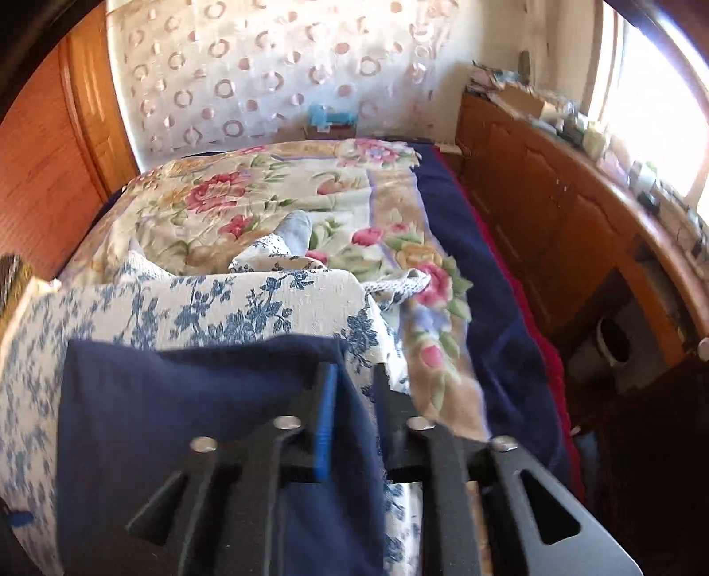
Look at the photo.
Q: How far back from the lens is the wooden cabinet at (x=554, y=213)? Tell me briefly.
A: Approximately 87.2 centimetres.
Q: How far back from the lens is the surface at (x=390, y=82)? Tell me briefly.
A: Approximately 128.8 centimetres.
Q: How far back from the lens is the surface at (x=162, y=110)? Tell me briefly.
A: Approximately 118.8 centimetres.
